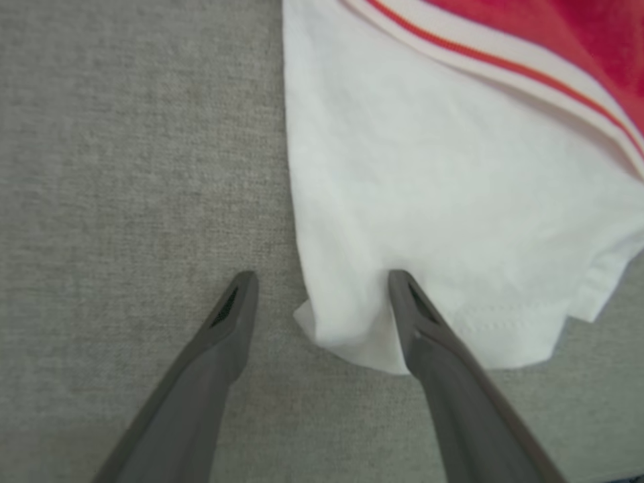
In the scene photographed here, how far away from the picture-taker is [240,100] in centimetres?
9.9

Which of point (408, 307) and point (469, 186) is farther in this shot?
point (469, 186)

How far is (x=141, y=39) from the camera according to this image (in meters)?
0.095

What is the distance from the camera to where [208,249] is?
96mm

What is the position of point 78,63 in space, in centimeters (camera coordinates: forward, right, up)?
(9.1, -6.7, 4.9)

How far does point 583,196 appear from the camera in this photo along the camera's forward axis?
0.363ft

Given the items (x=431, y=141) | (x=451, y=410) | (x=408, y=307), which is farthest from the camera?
(x=431, y=141)

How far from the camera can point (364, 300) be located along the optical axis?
0.100 m

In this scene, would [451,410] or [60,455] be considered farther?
[60,455]

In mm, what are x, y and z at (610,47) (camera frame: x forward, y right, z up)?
(112, 103, 70)

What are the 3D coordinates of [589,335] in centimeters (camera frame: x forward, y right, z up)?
(12.2, 10.6, -3.7)

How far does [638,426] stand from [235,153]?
19.9 centimetres

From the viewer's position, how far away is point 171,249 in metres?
0.094

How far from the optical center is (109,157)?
0.092 m

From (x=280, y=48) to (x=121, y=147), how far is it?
55 millimetres

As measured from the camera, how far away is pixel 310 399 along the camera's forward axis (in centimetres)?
10.4

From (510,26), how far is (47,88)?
139mm

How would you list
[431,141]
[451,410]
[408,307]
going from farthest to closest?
[431,141]
[408,307]
[451,410]

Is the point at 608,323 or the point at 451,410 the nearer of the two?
the point at 451,410

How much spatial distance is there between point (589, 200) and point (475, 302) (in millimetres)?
55

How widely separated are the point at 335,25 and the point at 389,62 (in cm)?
1.9

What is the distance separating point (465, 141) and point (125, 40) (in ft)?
0.348

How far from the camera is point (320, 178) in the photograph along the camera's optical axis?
0.329 feet
